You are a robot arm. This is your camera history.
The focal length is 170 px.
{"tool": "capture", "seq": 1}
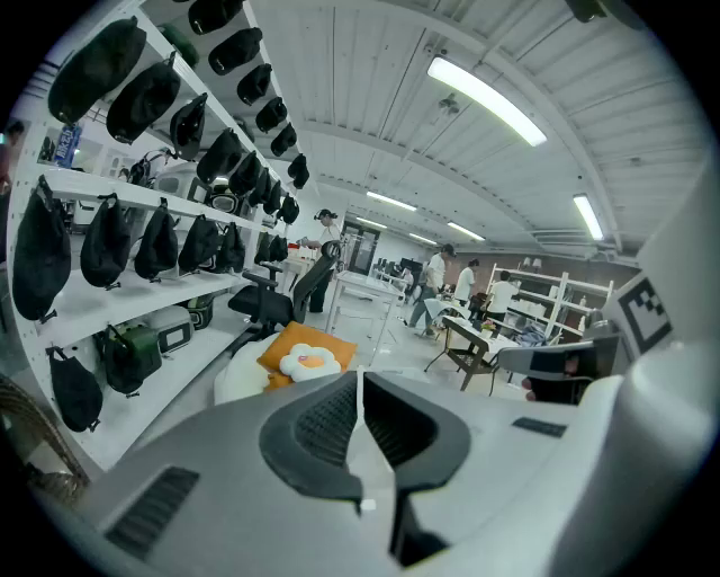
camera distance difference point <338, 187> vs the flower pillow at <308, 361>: 3.37 m.
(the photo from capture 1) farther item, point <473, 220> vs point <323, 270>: Point <473, 220>.
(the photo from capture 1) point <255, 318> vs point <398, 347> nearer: Point <255, 318>.
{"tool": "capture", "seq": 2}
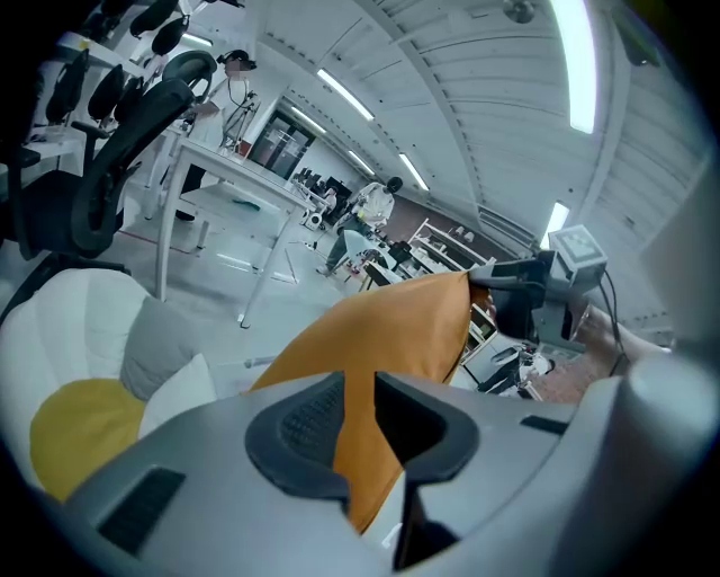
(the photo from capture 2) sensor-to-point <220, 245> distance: 1.31 m.
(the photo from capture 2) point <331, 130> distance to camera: 3.97 m.
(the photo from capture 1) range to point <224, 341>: 1.02 m.
